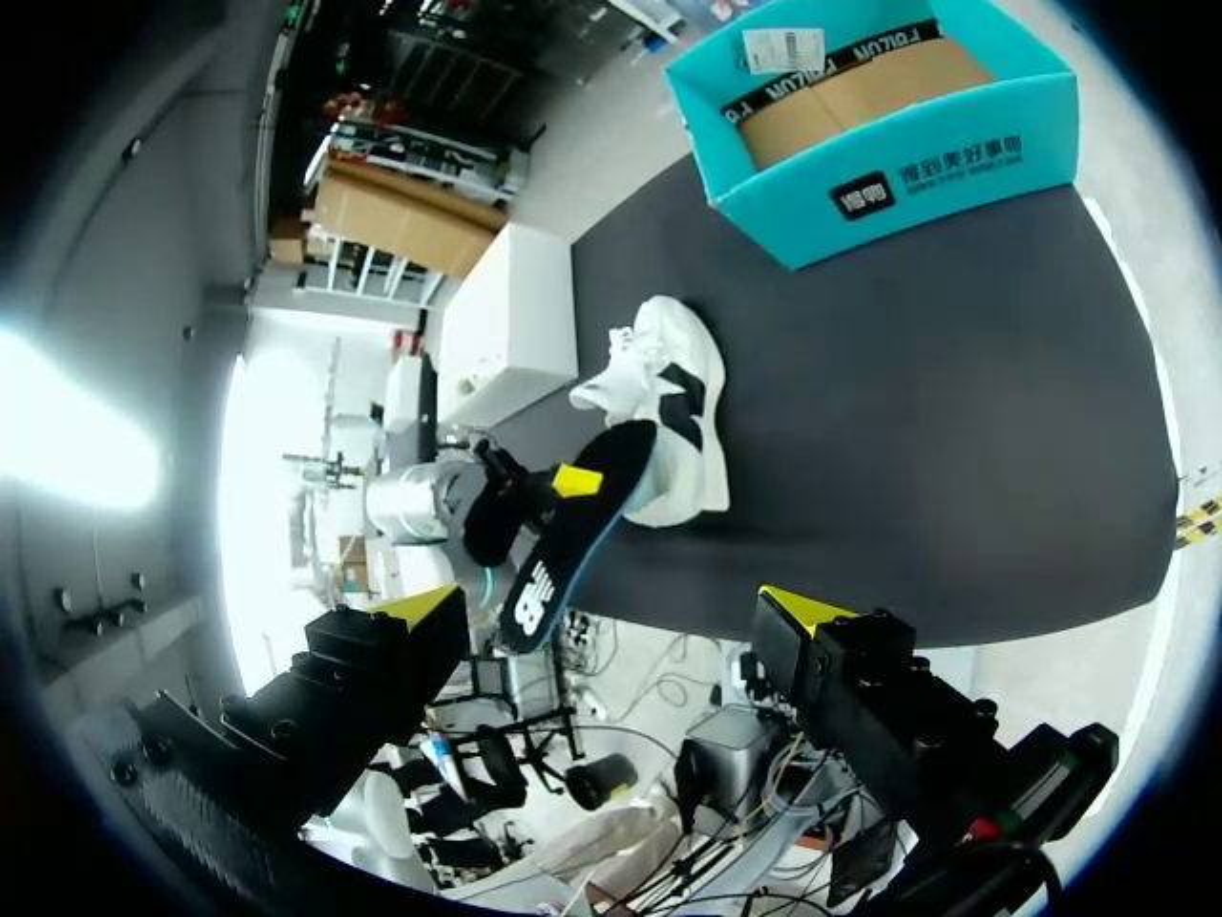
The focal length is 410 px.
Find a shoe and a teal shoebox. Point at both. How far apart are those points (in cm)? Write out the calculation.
Shoe: pixel (663, 377), depth ≈ 44.8 cm
Teal shoebox: pixel (871, 186), depth ≈ 24.0 cm
Difference across the image ≈ 22.2 cm
Depth difference = 44.8 − 24.0 = 20.8 cm
Straight-line distance = √(difference across the image² + depth difference²) = √(22.2² + 20.8²) = 30.4 cm
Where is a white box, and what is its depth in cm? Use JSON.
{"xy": [506, 325], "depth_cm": 61.4}
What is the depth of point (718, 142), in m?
0.35
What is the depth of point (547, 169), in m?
2.61
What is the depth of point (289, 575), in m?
1.11
